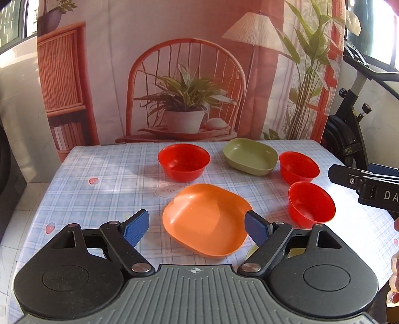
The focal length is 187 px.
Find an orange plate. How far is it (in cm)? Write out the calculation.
Pixel: (207, 219)
Endpoints: (169, 202), (246, 237)
Apparent span = √((246 - 169)² + (237 - 202)²) = 85 px
Actual span ≈ 15.0 cm
Depth = focal length · actual span / apparent span = 187 · 15.0 / 85 = 33.0 cm
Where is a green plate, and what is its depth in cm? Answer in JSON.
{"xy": [251, 156], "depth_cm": 53.0}
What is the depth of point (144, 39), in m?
0.451
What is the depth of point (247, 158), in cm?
52.1
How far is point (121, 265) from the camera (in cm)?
6.2
